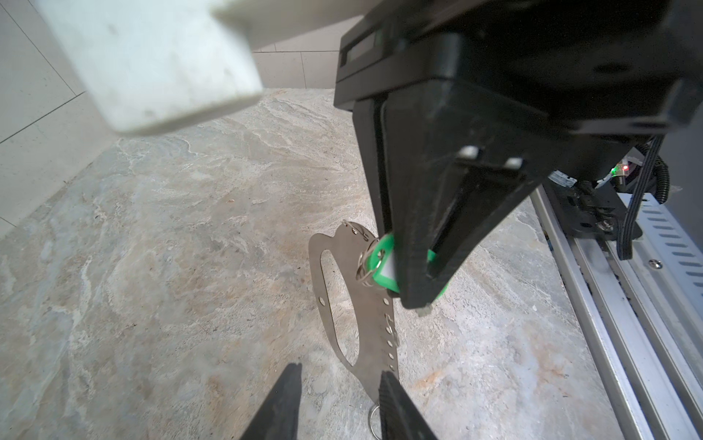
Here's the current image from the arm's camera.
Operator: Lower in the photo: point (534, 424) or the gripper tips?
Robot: point (534, 424)
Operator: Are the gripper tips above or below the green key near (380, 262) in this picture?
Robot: below
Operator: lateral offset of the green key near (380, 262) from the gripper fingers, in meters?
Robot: right by 0.017 meters
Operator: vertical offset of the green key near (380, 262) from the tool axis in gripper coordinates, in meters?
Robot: up by 0.034 meters
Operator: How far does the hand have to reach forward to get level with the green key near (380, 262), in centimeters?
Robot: 2.1 centimeters
